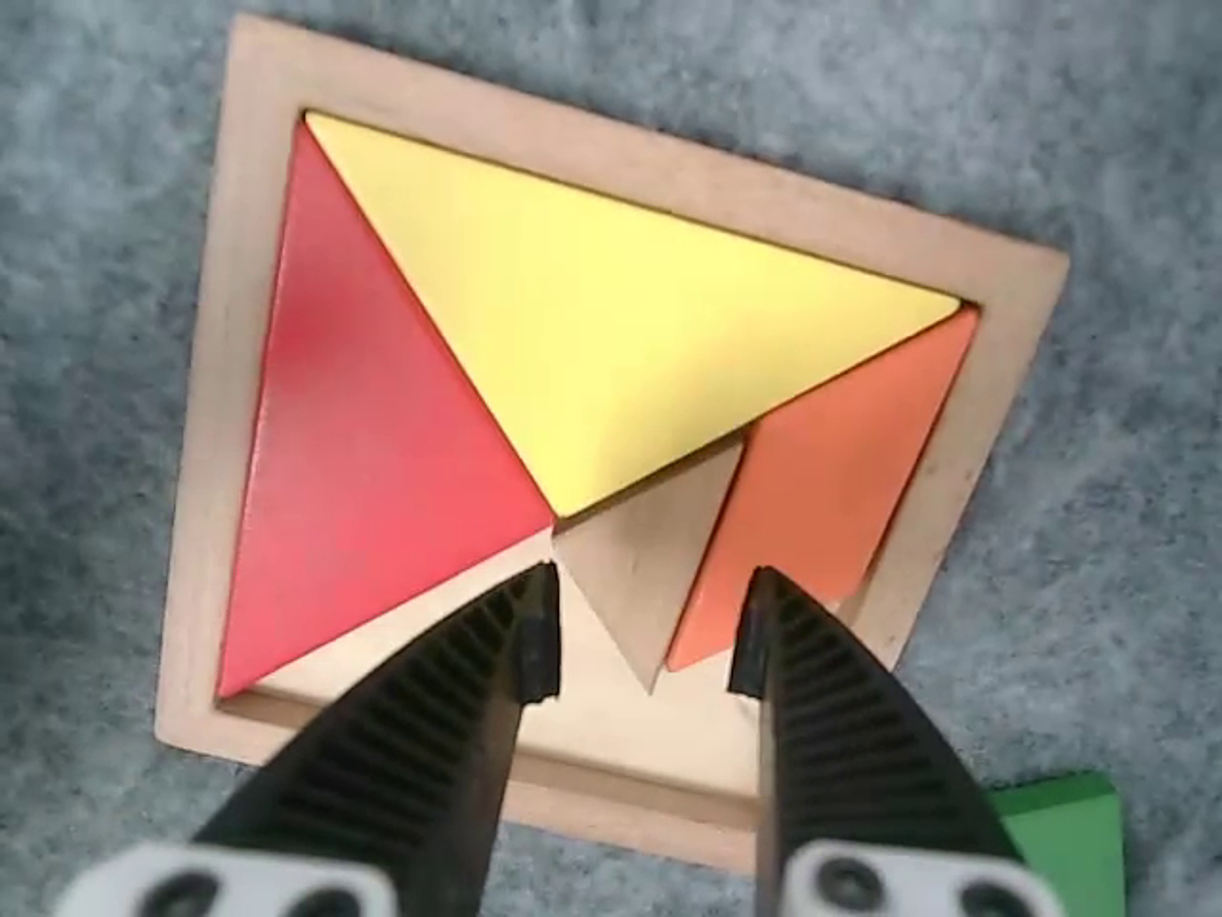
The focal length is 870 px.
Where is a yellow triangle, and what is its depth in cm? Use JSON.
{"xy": [613, 337], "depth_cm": 13.1}
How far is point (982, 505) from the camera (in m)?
0.150
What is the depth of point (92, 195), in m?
0.134
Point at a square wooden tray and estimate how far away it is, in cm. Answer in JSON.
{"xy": [632, 163], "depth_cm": 12.3}
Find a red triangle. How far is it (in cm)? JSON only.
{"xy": [363, 440], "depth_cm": 13.7}
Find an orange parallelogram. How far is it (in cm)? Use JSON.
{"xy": [820, 499], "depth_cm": 13.9}
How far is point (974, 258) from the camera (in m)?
0.127
